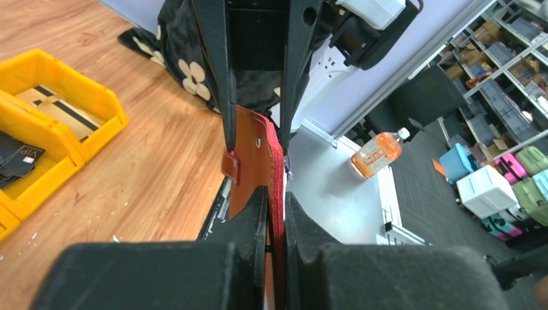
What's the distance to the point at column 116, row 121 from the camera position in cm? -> 51.6 cm
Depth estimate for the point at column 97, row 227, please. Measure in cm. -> 43.7 cm
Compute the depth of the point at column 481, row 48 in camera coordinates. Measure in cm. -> 497.8 cm
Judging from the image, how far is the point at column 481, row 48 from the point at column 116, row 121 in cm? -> 627.0 cm
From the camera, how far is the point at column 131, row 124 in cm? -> 57.9 cm
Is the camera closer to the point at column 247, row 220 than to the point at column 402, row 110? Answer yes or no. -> yes
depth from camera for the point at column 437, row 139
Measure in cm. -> 456.3 cm
